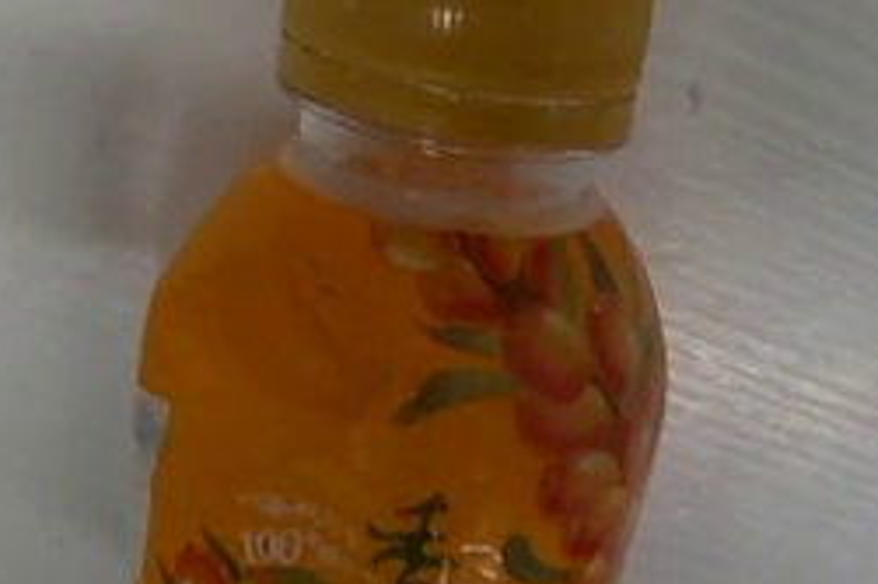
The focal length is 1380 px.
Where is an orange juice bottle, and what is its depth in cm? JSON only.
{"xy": [400, 344], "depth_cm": 14.4}
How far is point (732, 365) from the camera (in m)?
0.210
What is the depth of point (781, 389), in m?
0.214
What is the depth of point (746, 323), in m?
0.206
